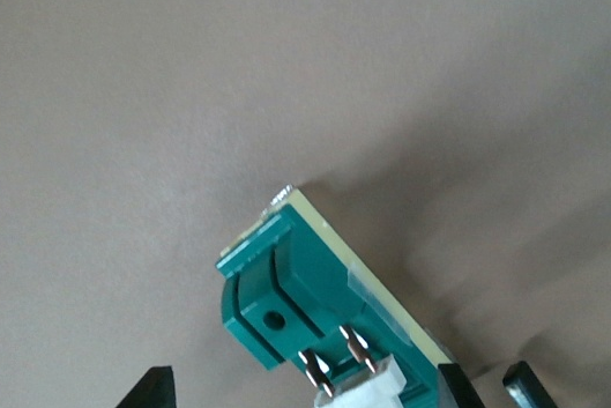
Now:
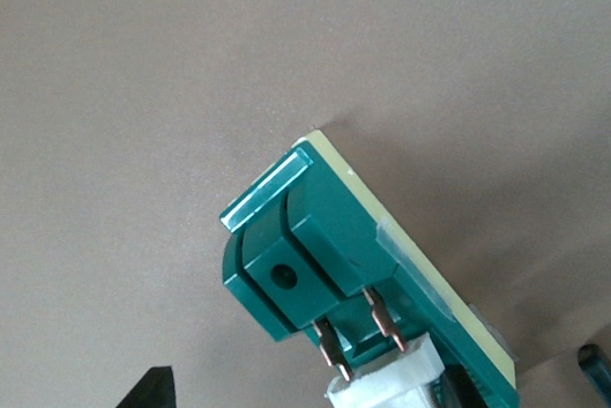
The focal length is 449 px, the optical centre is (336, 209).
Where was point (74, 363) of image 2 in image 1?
[77, 383]
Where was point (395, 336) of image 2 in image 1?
[367, 360]
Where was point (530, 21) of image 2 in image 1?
[467, 108]
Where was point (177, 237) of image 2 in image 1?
[173, 274]
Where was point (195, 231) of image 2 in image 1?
[190, 269]
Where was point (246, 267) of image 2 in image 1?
[242, 313]
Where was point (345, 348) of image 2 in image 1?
[325, 370]
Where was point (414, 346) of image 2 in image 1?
[382, 366]
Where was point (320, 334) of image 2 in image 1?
[306, 362]
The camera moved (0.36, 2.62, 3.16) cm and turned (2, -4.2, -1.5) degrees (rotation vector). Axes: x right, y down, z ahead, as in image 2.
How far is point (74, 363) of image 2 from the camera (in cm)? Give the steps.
Match in image 1: (77, 383)
Lens distortion: small
With the camera's turn undone = (77, 383) rotated by (-2, 4.2, 1.5) degrees = (112, 388)
Shift in x = 112 - 74 = 38 px
Pixels from centre = 112 - 336 = -224 px
Depth = (focal length * move right - pixels from centre * move ahead) / shift = (449 * 0.36 - (-224) * 3.16) / 38 = (161.64 - (-707.84)) / 38 = 869.48 / 38 = 22.9 cm
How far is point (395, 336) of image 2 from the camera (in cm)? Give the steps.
Match in image 1: (367, 360)
Lens distortion: small
With the camera's turn undone = (367, 360) rotated by (-2, 4.2, 1.5) degrees = (397, 380)
Shift in y = 380 - 336 = 44 px
Pixels from centre = 380 - 209 = 171 px
Depth = (focal length * move down - pixels from centre * move ahead) / shift = (449 * 2.62 - 171 * 3.16) / 44 = (1176.38 - 540.36) / 44 = 636.02 / 44 = 14.5 cm
